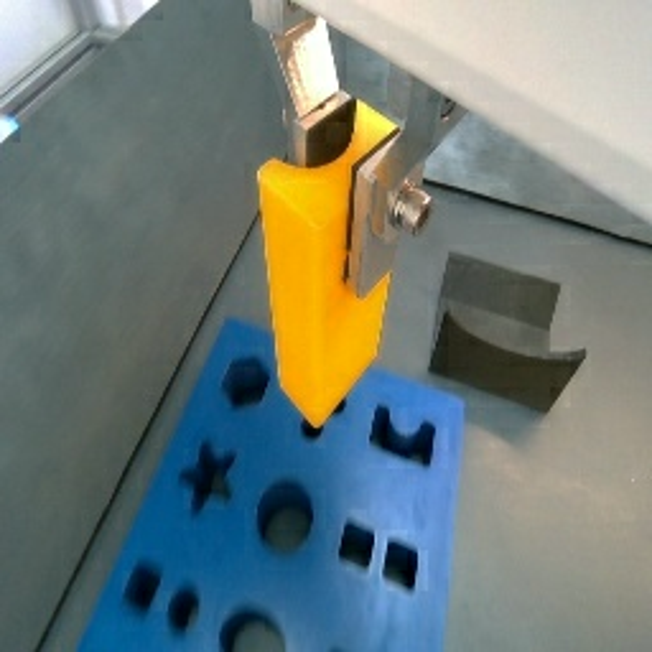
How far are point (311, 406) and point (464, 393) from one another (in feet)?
0.870

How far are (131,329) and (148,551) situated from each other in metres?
0.154

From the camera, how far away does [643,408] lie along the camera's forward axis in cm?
39.3

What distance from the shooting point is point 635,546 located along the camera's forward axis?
0.333 metres

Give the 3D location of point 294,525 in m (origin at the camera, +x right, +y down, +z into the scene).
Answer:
(-0.021, 0.126, 0.339)

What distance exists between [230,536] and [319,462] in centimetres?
7.9

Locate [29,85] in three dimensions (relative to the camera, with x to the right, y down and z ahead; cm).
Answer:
(-51.5, -32.6, 70.5)

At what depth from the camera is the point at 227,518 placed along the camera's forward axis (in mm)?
298

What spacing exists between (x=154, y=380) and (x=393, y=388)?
232 mm

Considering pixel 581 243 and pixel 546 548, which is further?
pixel 581 243

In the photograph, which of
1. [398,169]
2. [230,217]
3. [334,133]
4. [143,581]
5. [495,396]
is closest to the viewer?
[398,169]

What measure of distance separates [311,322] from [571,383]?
37.1cm

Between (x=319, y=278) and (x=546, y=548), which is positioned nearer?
(x=319, y=278)

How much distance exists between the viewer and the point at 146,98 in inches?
14.29

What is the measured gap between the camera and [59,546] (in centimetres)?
31.5

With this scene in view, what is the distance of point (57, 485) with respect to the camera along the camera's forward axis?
31.3 centimetres

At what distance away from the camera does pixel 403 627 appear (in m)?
0.264

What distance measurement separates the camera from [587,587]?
31.9cm

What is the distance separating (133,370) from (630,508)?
457 millimetres

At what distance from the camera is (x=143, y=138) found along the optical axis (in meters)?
0.364

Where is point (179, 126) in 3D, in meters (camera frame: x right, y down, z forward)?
(-0.140, -0.154, 0.400)

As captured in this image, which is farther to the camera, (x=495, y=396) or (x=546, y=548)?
(x=495, y=396)

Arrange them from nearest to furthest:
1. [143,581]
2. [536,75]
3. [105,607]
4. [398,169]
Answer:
[536,75]
[398,169]
[105,607]
[143,581]
